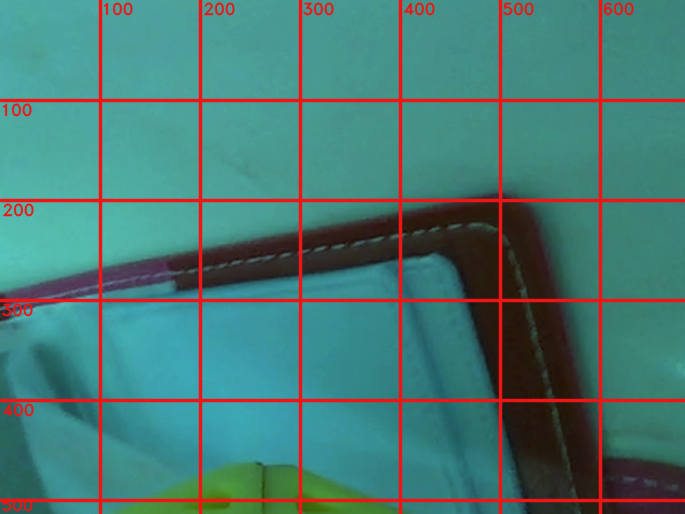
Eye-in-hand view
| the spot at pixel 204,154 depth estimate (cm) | 11.1 |
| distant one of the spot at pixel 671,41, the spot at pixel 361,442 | spot at pixel 361,442 |
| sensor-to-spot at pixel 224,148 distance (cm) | 11.0 |
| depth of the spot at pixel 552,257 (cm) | 9.7 |
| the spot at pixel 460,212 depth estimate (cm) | 9.8 |
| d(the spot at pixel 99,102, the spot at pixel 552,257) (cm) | 7.5 |
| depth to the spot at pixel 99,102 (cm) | 11.5 |
